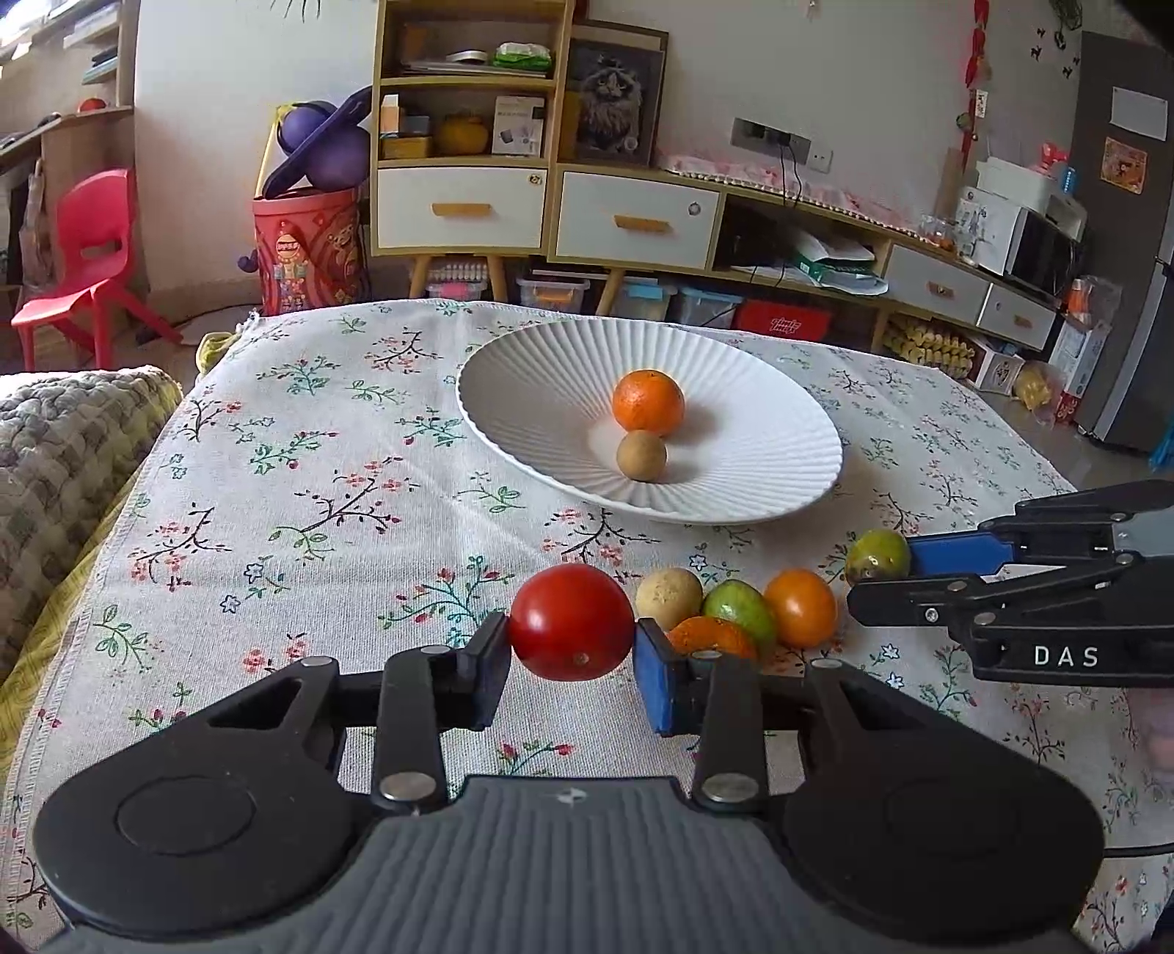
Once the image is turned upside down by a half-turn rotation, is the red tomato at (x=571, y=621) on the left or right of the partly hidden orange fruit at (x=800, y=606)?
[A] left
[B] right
B
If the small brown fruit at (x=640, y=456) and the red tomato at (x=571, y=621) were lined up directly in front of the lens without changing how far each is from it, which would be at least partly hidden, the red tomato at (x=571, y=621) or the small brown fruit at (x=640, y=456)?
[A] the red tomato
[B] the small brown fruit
B
